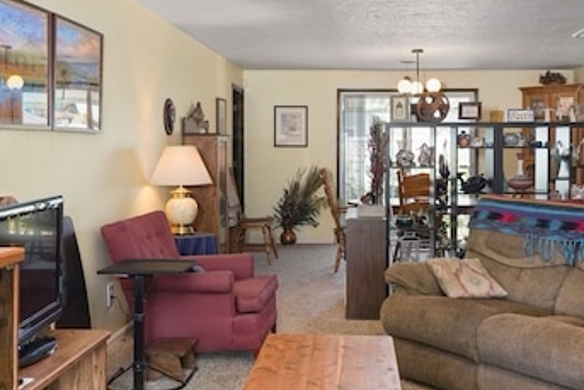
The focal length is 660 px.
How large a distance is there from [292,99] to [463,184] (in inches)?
159

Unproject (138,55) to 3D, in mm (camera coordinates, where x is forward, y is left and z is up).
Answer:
(4791, 1085, 1004)

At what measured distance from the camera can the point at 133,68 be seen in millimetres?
4719

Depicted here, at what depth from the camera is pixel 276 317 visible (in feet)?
15.7

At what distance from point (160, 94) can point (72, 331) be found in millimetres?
2639

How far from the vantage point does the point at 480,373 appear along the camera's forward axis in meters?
3.21

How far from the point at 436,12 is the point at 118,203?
2.64 meters

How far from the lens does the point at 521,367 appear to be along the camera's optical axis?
3.00 m

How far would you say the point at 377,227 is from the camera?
4776 mm

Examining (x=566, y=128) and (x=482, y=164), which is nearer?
(x=566, y=128)

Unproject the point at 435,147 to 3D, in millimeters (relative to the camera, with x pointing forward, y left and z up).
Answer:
(4748, -1053, 350)

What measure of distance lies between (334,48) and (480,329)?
13.0 ft

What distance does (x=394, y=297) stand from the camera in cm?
376

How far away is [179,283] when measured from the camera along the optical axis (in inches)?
157

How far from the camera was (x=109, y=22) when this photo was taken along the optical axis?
4234 mm

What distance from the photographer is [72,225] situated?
3736mm

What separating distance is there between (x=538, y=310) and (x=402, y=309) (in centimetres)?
73

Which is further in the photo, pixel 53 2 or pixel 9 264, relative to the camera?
pixel 53 2

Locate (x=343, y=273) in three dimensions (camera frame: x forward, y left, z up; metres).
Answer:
(6.70, -0.53, -0.78)

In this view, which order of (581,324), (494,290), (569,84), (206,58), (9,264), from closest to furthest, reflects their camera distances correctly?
1. (9,264)
2. (581,324)
3. (494,290)
4. (206,58)
5. (569,84)

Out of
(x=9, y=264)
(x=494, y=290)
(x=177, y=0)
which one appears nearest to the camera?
(x=9, y=264)

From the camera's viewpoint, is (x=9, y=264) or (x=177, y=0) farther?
(x=177, y=0)

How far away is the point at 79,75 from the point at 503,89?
5983 mm
